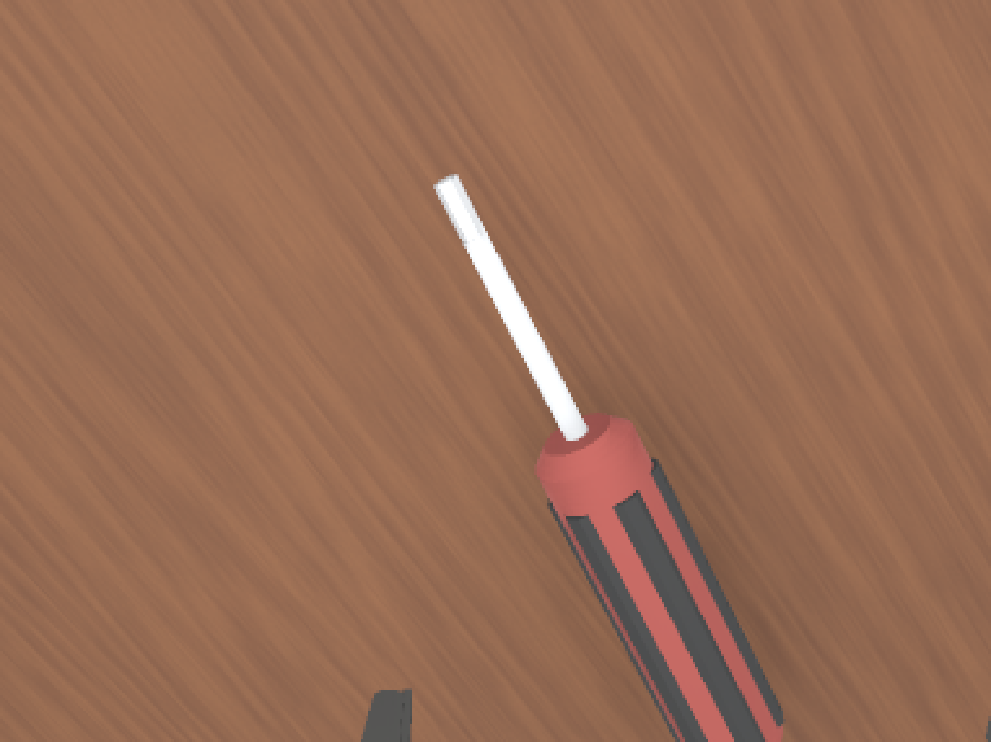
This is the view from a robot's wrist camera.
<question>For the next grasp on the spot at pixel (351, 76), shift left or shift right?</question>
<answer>Left</answer>
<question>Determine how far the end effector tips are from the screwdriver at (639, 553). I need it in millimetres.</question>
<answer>52 millimetres</answer>
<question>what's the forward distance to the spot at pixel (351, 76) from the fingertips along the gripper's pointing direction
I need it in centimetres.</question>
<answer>7.1 centimetres</answer>
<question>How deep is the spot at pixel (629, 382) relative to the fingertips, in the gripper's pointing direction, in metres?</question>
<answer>0.070 metres</answer>
